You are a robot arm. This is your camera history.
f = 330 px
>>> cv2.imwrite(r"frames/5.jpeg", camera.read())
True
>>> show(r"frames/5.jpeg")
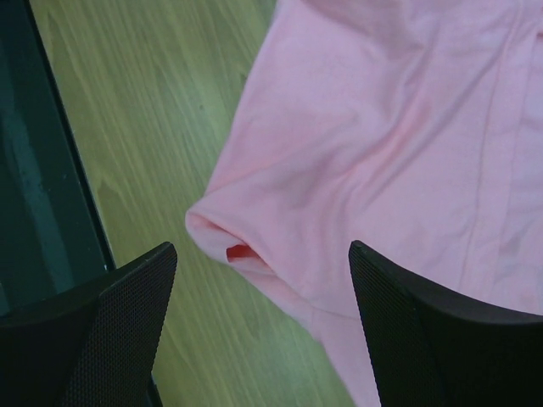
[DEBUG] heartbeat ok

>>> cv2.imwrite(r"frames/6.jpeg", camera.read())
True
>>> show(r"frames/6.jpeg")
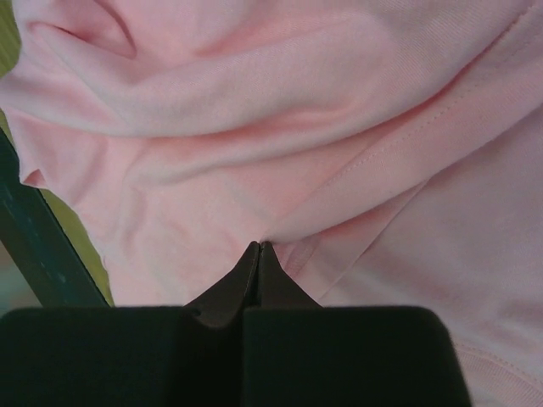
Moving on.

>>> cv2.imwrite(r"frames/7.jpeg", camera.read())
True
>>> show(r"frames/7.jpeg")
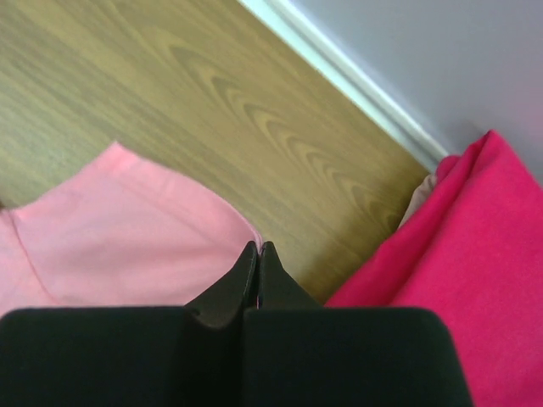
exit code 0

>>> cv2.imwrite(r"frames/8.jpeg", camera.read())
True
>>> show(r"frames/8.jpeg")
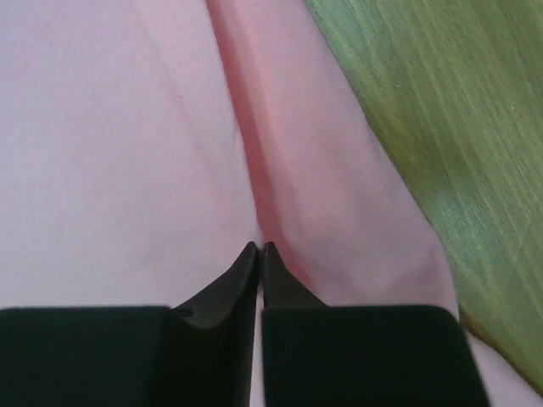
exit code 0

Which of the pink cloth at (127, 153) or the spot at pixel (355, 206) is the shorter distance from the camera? the spot at pixel (355, 206)
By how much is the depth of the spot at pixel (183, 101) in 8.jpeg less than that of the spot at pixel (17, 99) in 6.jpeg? 0.051 metres
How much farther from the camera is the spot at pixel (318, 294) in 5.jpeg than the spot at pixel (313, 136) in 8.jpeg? 0.140 metres
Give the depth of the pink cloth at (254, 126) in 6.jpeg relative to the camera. 0.142 metres
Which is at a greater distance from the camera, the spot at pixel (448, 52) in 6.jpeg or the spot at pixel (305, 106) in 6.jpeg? the spot at pixel (305, 106) in 6.jpeg
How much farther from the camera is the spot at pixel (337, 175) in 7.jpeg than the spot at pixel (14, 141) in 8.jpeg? 0.078 metres
